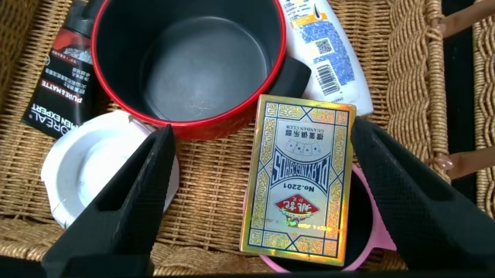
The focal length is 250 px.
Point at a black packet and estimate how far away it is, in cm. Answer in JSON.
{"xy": [66, 73], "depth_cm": 22.2}
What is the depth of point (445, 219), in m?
0.069
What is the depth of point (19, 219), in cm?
22.4
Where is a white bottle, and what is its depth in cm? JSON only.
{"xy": [329, 50], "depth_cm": 21.9}
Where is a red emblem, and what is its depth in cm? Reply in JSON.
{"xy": [297, 205], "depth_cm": 14.9}
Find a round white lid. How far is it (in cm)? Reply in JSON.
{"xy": [93, 174], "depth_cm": 20.5}
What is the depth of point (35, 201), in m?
0.233
